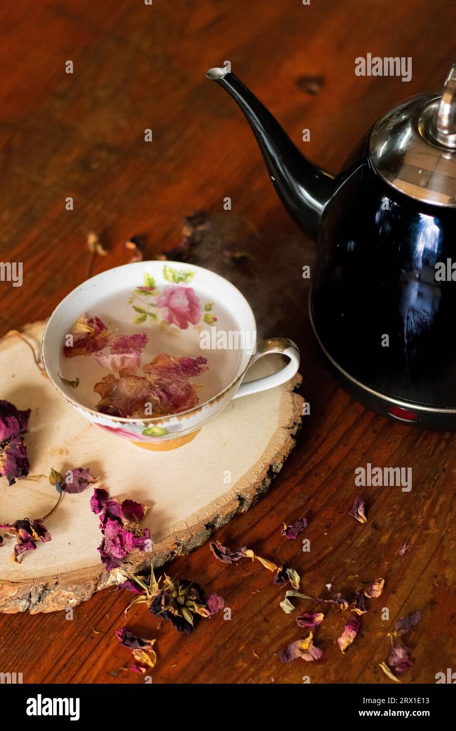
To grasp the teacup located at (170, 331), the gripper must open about 3 in.
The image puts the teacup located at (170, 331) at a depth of 20 in.
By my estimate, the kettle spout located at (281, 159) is 20 in from the camera.
